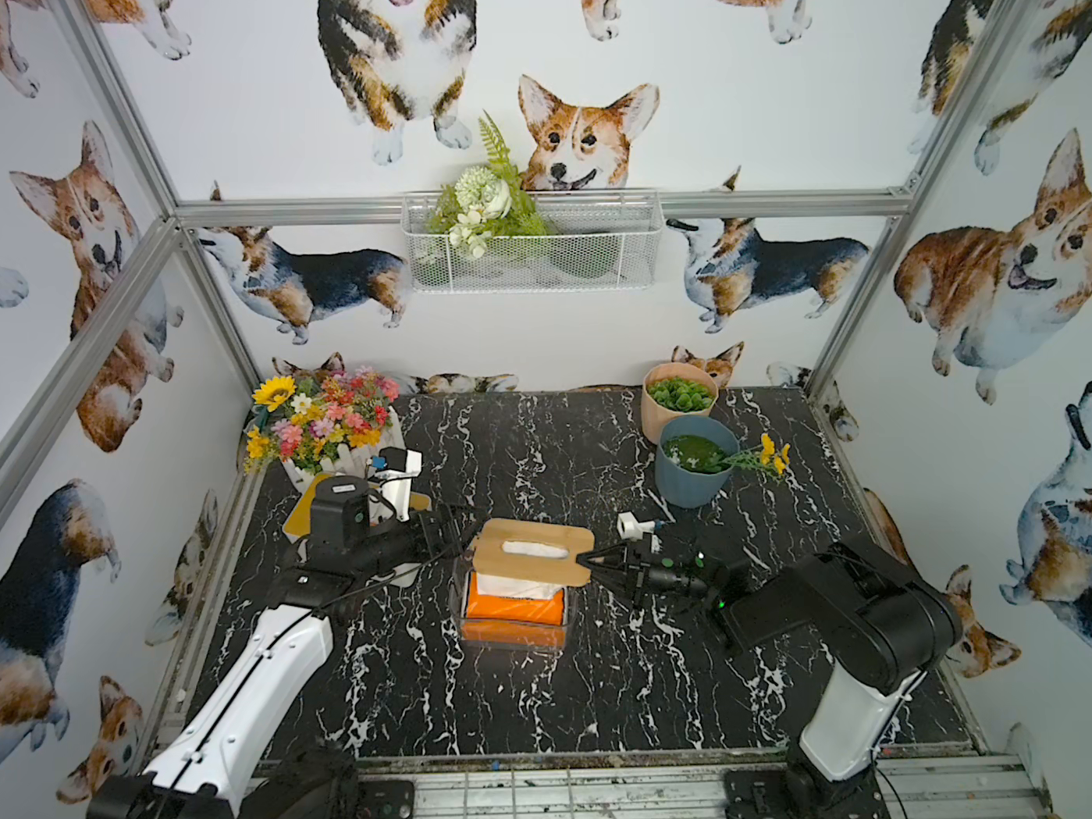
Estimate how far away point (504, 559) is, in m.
0.85
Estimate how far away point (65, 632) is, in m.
0.71
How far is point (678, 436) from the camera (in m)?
1.06
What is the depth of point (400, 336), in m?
1.16
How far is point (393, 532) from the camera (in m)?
0.69
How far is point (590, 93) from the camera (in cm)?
84.2
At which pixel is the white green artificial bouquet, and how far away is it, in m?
(483, 202), 0.801 m
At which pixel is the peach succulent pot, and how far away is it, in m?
(668, 390), 1.069 m
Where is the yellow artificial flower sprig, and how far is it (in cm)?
(762, 457), 93.3 cm
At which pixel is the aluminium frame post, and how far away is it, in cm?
(910, 202), 93.5 cm
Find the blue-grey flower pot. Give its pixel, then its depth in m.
(691, 466), 1.031 m
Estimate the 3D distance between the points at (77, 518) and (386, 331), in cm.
60.0
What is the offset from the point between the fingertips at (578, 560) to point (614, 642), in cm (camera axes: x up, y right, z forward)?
-13.7, 6.2, 5.6
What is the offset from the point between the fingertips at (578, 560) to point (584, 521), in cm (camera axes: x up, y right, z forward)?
2.9, 3.1, 19.4
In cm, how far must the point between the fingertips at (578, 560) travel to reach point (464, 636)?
21.5
